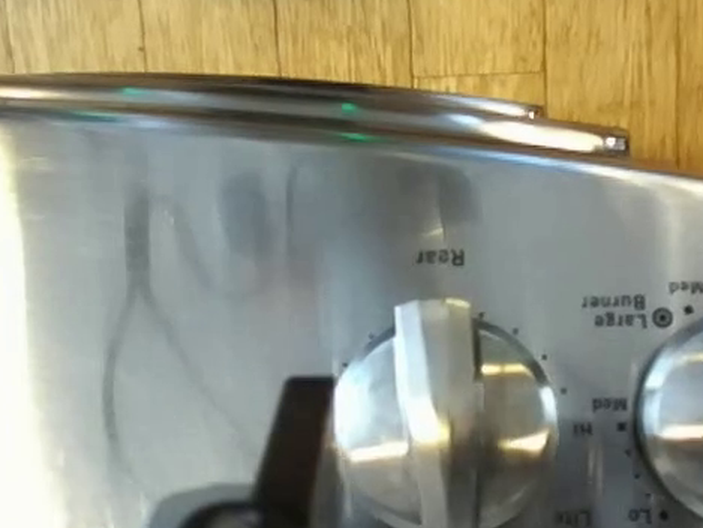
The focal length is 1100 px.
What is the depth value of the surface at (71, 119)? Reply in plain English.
The estimated depth of the surface at (71, 119) from the camera is 0.28 m.
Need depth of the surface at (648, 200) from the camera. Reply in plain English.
The depth at the surface at (648, 200) is 0.26 m.
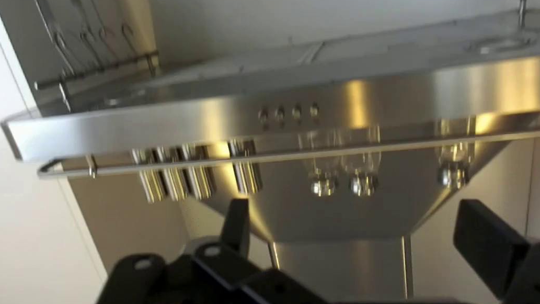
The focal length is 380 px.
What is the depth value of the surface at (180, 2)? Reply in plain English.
The estimated depth of the surface at (180, 2) from the camera is 0.85 m.
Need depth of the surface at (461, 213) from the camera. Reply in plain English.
The depth at the surface at (461, 213) is 0.15 m.
